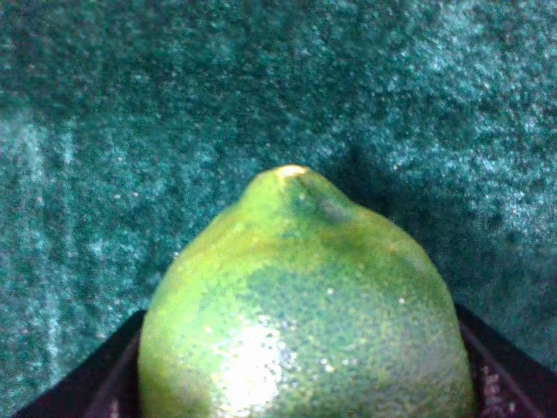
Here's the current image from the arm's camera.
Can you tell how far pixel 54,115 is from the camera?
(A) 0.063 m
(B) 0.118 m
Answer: B
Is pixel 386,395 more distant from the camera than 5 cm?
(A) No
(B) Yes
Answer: B
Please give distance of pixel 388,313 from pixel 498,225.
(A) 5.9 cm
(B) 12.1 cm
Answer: A
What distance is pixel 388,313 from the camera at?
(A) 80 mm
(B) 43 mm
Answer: A
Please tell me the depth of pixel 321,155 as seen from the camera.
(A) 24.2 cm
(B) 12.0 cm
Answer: B
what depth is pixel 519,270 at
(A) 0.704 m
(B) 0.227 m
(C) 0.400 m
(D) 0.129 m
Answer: D
